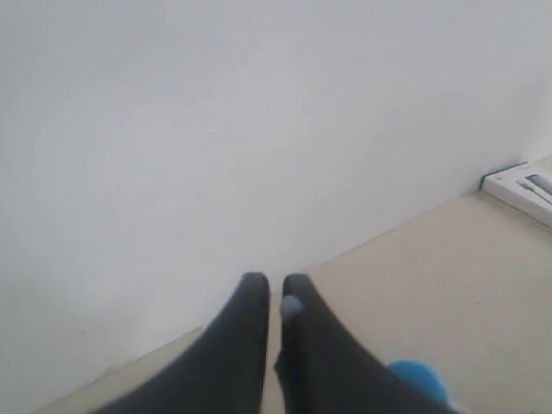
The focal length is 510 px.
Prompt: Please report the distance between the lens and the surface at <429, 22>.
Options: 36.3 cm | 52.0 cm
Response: 52.0 cm

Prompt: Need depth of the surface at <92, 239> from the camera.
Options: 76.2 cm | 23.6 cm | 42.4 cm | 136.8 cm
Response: 42.4 cm

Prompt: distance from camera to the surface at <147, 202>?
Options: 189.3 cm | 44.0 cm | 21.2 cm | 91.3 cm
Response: 44.0 cm

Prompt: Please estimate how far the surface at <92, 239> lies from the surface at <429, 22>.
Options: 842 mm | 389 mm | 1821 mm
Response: 389 mm

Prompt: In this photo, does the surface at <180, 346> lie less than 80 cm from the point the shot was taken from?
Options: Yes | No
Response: Yes

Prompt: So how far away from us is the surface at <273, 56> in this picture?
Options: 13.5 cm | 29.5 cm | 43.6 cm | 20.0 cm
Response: 43.6 cm

